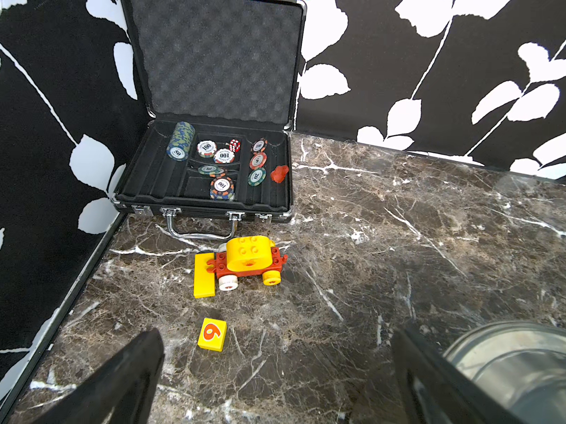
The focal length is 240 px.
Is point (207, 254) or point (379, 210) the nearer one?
point (207, 254)

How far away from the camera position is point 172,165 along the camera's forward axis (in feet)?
1.418

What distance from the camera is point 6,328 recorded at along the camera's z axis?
0.916 feet

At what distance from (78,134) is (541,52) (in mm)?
776

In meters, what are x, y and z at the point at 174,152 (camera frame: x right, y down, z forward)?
(-0.205, -0.106, 0.440)

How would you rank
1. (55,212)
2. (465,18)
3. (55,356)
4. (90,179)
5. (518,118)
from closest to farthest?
(55,356), (55,212), (90,179), (465,18), (518,118)

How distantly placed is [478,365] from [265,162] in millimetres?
388

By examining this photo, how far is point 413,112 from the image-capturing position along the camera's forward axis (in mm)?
539

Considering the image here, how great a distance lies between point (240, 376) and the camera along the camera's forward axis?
298mm

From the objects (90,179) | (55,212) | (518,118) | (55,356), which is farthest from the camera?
(518,118)

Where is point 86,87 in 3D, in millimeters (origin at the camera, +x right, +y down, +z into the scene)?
(-285, -169, 331)

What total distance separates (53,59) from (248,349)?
0.419 m

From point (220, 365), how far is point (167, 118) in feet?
1.429

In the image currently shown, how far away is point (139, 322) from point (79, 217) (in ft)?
0.605

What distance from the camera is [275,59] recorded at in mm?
432

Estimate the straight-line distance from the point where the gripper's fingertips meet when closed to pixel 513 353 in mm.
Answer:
216

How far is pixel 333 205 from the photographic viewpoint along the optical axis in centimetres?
46.4

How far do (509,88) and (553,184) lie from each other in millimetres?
278

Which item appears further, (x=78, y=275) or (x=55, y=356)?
(x=78, y=275)

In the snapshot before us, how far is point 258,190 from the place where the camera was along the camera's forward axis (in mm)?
425

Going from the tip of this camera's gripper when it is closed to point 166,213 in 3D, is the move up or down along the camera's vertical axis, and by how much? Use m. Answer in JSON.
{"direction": "up", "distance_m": 0.045}

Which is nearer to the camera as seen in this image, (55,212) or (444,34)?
(55,212)

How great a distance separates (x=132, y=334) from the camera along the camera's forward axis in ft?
1.000

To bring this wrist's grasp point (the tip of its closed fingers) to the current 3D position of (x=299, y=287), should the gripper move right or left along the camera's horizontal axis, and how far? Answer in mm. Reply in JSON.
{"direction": "right", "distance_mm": 27}

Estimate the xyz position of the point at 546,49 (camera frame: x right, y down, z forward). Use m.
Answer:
(0.461, -0.268, 0.424)

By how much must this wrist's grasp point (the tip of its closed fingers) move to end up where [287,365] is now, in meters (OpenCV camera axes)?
(0.008, 0.137, 0.214)

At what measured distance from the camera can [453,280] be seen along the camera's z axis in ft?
1.346
